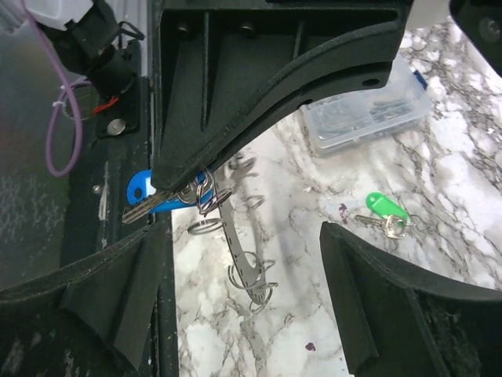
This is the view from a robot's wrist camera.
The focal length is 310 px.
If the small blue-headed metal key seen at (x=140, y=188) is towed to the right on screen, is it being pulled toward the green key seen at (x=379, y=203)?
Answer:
Yes
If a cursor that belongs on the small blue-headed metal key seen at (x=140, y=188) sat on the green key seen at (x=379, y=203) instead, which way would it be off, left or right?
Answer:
Right
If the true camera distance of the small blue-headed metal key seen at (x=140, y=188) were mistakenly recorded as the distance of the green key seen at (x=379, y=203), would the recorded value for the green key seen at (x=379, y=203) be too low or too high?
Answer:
Too low
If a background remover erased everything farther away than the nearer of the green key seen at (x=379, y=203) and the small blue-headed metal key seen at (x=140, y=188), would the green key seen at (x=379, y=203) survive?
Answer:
No
